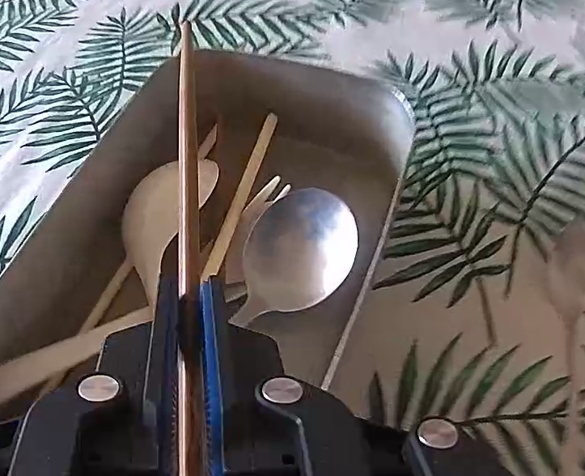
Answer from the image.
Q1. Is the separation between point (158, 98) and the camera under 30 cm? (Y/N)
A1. Y

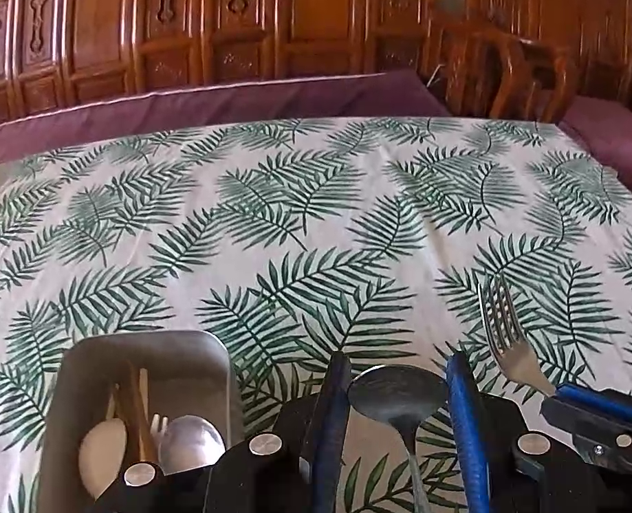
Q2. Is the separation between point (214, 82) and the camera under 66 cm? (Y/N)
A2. N

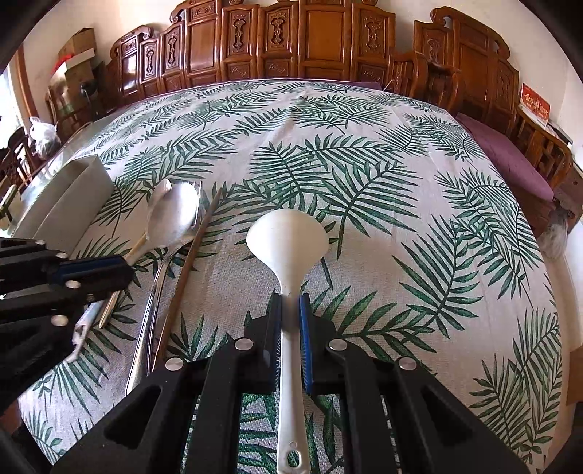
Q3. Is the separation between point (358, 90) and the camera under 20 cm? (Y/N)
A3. N

